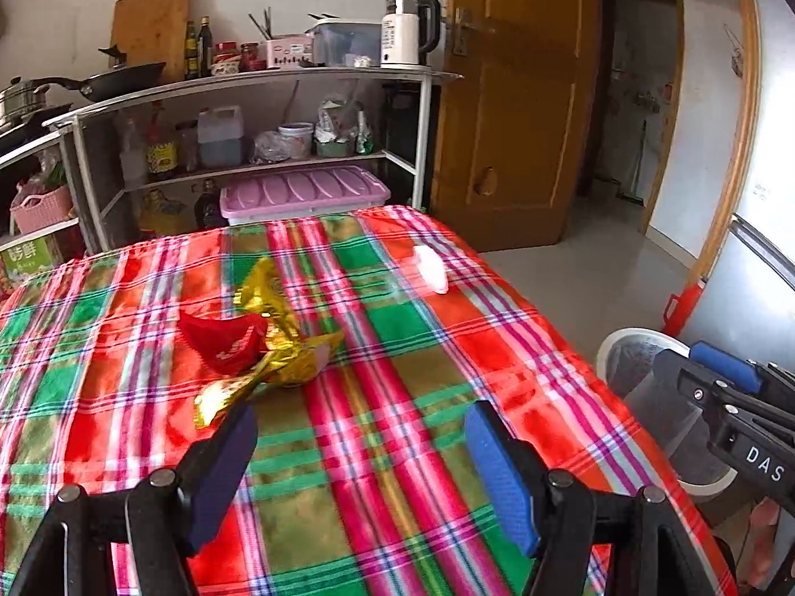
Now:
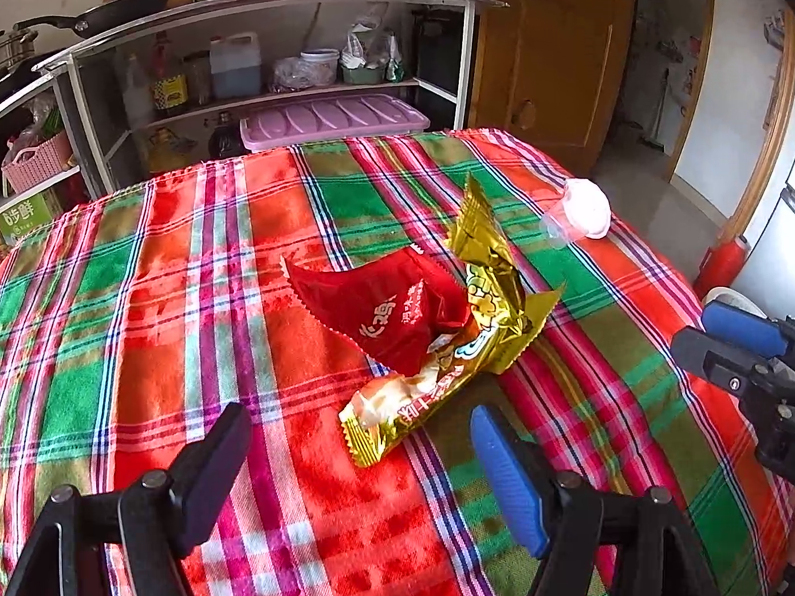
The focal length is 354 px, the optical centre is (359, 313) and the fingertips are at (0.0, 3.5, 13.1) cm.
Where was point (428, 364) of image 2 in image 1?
[245, 374]
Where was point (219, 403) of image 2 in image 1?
[136, 390]
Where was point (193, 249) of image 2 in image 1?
[143, 301]
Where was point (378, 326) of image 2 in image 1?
[230, 353]
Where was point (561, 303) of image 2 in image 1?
[379, 344]
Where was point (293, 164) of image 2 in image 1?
[219, 243]
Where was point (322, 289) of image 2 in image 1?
[199, 331]
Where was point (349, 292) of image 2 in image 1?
[214, 333]
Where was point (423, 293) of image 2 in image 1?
[252, 333]
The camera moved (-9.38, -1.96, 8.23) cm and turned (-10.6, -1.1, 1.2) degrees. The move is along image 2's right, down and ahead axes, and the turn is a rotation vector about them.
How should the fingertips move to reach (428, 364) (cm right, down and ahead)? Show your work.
Same point in image 1: (245, 374)
Lens distortion: small
Corrected for the turn = (245, 374) rotated by (10.6, 1.1, -1.2) degrees = (255, 310)
Shift in x = 255 - 428 = -173 px
Pixels from centre = 255 - 359 = -104 px
Depth = (focal length · move right - pixels from centre · move ahead) / shift = (354 · (-9.38) - (-104) · 8.23) / (-173) = (-3320.52 - (-855.92)) / (-173) = -2464.6 / (-173) = 14.2 cm
Right of the camera = (x - centre x) · depth / focal length = (428 - 359) · 14.2 / 354 = 2.8 cm
Down from the camera = (y - centre y) · depth / focal length = (364 - 313) · 14.2 / 354 = 2.0 cm
From the fingertips = (right, down, depth) - fingertips = (2.8, 2.0, 14.2) - (0.0, 3.5, 13.1) = (2.8, -1.5, 1.1) cm
Between the fingers? maybe
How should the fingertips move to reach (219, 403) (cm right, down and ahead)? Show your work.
Same point in image 1: (136, 390)
Lens distortion: too large to triangulate
Depth ≈ 13.7 cm
Right of the camera ≈ -5.9 cm
Down from the camera ≈ 3.8 cm
From the fingertips = (right, down, depth) - fingertips = (-5.9, 3.8, 13.7) - (0.0, 3.5, 13.1) = (-5.9, 0.3, 0.6) cm
Between the fingers? no
